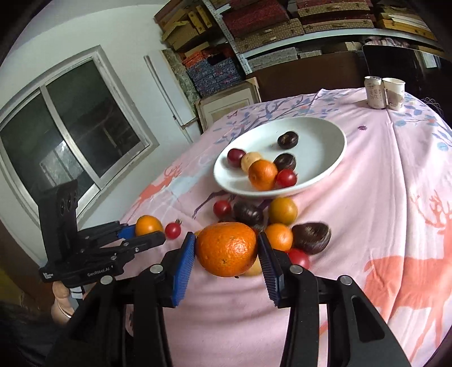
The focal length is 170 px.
<question>If this photo were flipped upside down, would the dark brown fruit at (311, 237) appear above the tomato at (286, 177)?
a) yes
b) no</question>
<answer>a) yes</answer>
<question>If this photo were mirrored horizontally, which would appear on the left, the orange at (226, 246) or the dark brown fruit at (311, 237)?
a) the dark brown fruit
b) the orange</question>
<answer>a) the dark brown fruit</answer>
<question>To slide the dark brown fruit at (311, 237) away from the orange at (226, 246), which way should I push it, left or right, from the camera's view?
a) left
b) right</question>
<answer>b) right</answer>
<question>Scanning this photo from bottom to top, which of the dark brown fruit at (311, 237) or the tomato at (286, 177) do you reach last?
a) the tomato
b) the dark brown fruit</question>
<answer>a) the tomato</answer>
